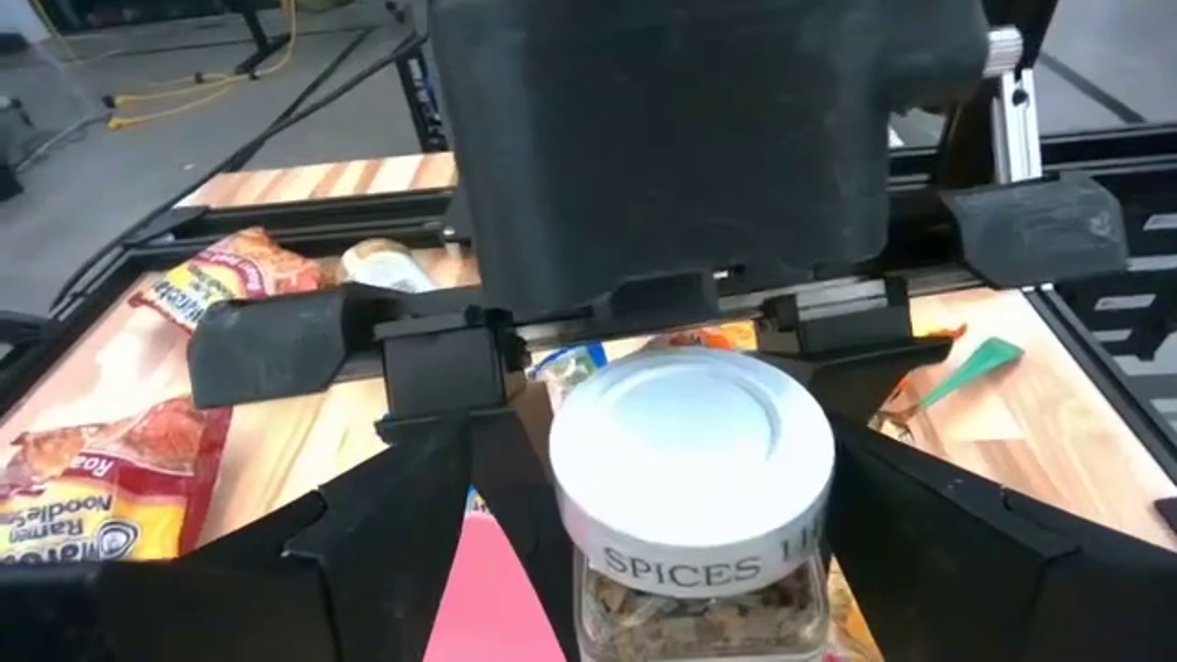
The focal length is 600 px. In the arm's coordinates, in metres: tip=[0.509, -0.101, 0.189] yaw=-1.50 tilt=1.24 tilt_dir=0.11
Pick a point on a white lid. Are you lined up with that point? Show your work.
White lid: at (690, 438)
Spot straight below the gripper: (647, 440)
Gap right in the picture: about 0.007 m
Gap up in the picture: about -0.013 m
Picture right, in the arm's axes = (cos(yaw), sin(yaw)) = (cos(-1.50), sin(-1.50)) = (0.071, -0.997)
Picture up, in the arm's axes = (-sin(yaw), cos(yaw)) = (0.997, 0.071)
Move = gap right * picture right + gap up * picture up = 0.007 * (0.071, -0.997) + (-0.013) * (0.997, 0.071) = (-0.012, -0.008) m
Target = tip + move = (0.509, -0.101) + (-0.012, -0.008) = (0.497, -0.109) m
Length of the move = sqrt((-0.012)^2 + (-0.008)^2) = 0.014 m
Lined up (within 0.02 m)? 0.014 < 0.02, so yes
